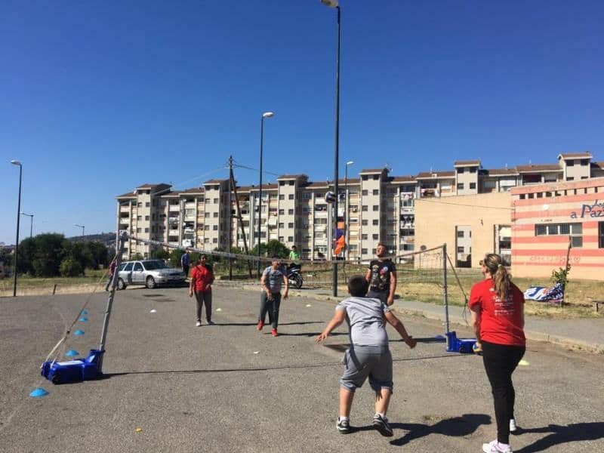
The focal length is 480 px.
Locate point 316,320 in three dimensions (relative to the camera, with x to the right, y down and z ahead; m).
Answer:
(0.39, 2.51, 12.95)

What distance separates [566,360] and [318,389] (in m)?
4.83

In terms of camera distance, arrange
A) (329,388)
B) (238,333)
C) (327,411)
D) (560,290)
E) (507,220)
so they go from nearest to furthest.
(327,411) < (329,388) < (238,333) < (560,290) < (507,220)

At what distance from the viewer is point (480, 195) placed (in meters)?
60.2

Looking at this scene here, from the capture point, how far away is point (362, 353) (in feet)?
15.1

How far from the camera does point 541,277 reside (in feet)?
98.5

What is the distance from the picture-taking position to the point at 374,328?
4.71m

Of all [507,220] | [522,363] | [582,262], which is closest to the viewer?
[522,363]

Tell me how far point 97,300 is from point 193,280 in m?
9.94

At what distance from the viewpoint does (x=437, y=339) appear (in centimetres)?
1021

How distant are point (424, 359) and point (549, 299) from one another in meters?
10.3

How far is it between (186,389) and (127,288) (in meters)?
23.2

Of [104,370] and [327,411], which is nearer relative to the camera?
[327,411]

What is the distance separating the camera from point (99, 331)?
11516mm

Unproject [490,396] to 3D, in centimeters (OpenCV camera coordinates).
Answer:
(233, 211, 599)

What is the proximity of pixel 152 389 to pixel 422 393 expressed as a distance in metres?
3.47

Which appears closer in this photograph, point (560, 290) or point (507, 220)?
point (560, 290)

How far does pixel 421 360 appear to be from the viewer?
8125 millimetres

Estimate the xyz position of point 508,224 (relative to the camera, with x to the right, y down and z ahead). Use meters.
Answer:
(24.29, -0.22, 57.00)

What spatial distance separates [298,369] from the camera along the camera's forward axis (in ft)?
24.5

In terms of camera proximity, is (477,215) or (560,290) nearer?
(560,290)

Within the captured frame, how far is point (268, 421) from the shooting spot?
16.6ft

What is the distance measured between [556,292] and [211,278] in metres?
11.4
